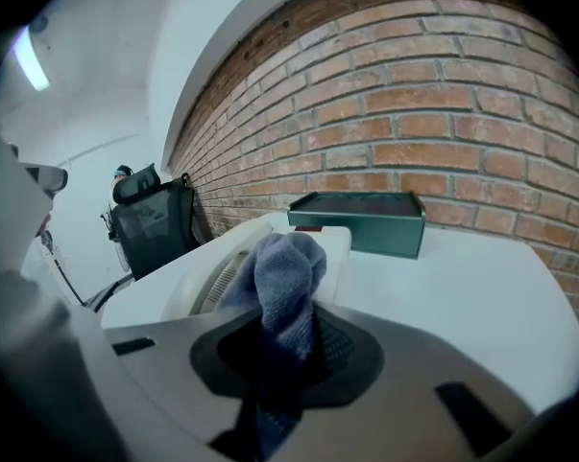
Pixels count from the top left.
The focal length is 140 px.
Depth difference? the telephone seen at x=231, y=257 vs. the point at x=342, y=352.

around 0.091 meters

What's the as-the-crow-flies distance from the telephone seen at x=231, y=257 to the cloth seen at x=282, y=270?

around 0.088 meters

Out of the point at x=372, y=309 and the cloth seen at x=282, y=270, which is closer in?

the cloth seen at x=282, y=270

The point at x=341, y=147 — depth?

around 0.316 meters

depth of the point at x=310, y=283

around 0.088 meters

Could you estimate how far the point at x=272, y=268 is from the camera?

around 0.088 meters

